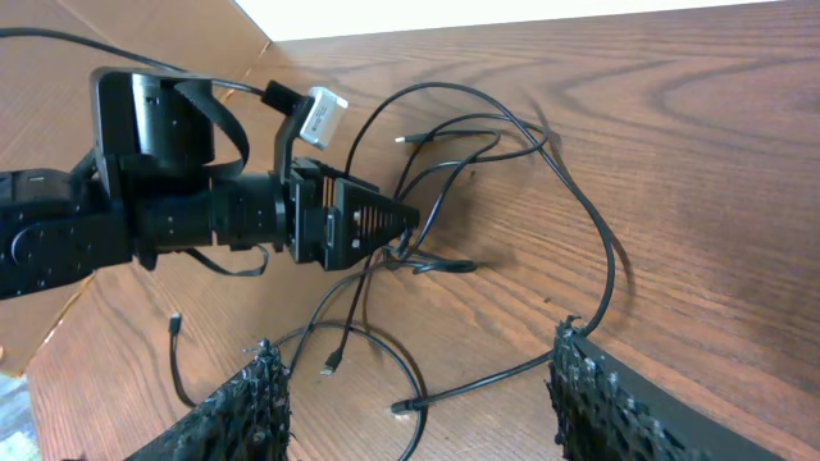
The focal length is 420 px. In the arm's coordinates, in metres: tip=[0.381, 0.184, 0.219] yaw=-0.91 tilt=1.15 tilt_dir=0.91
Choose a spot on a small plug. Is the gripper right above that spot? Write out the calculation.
Small plug: pixel (335, 359)
Going straight down, the gripper lands: below the image
Error right in the image: about -0.201 m
Error up in the image: about 0.110 m
Image right, in the arm's axes = (cos(yaw), sin(yaw)) = (cos(-0.91), sin(-0.91)) = (0.614, -0.790)
Image up, in the arm's axes = (-sin(yaw), cos(yaw)) = (0.790, 0.614)
Move = error right * image right + error up * image up = -0.201 * (0.614, -0.790) + 0.110 * (0.790, 0.614) = (-0.037, 0.226) m
New position = tip + move = (0.381, 0.184) + (-0.037, 0.226) = (0.344, 0.410) m
Distance to move = sqrt((-0.037)^2 + 0.226^2) = 0.229 m
Lined up (within 0.02 m)? 0.229 >= 0.02, so no
